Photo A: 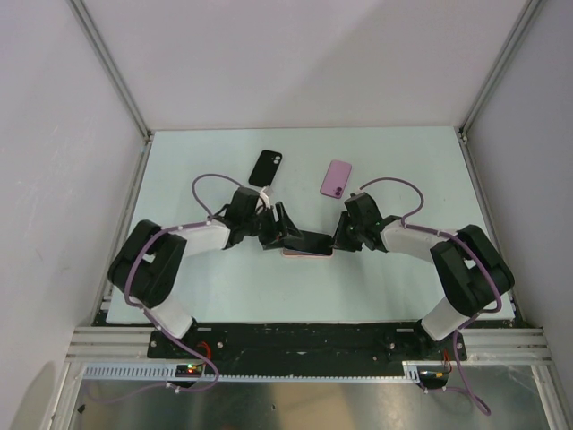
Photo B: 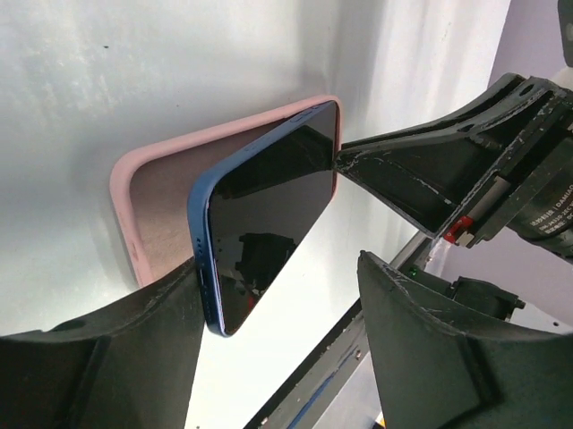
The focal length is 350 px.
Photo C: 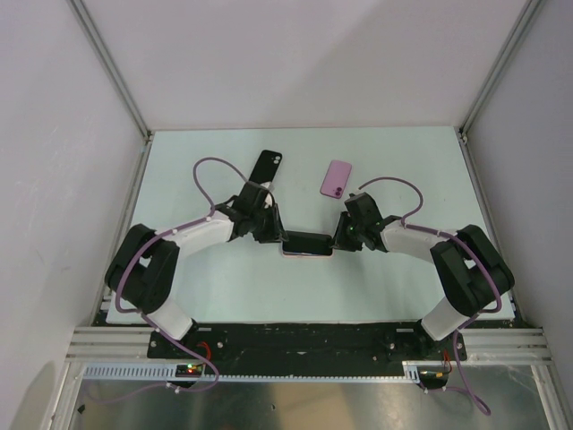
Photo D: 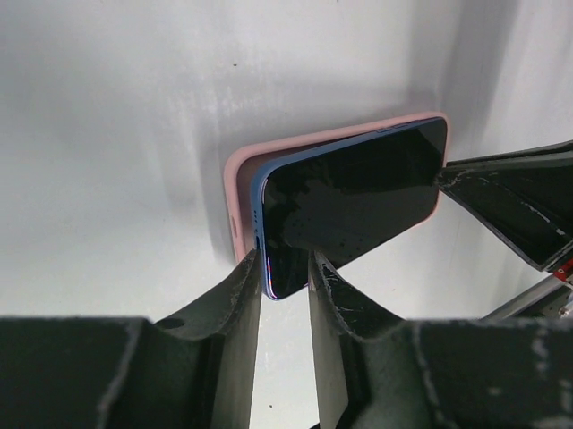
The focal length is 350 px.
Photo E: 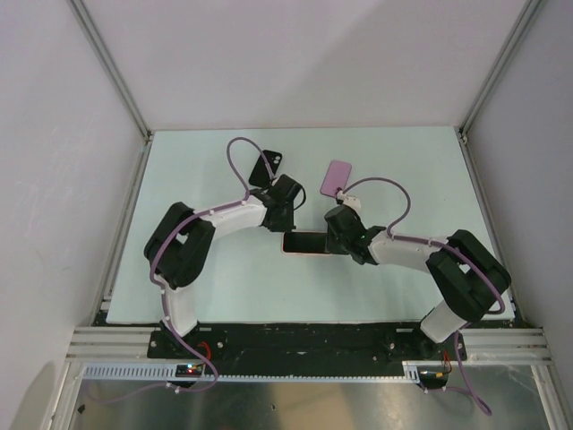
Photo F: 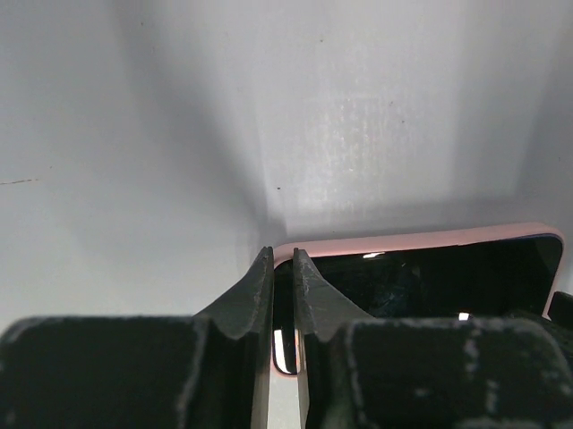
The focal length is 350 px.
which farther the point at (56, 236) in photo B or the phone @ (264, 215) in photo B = The phone @ (264, 215) in photo B.
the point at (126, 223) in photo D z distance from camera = 15.2 centimetres.
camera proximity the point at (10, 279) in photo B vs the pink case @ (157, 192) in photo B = The point at (10, 279) in photo B.
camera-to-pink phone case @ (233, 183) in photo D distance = 16.1 centimetres.
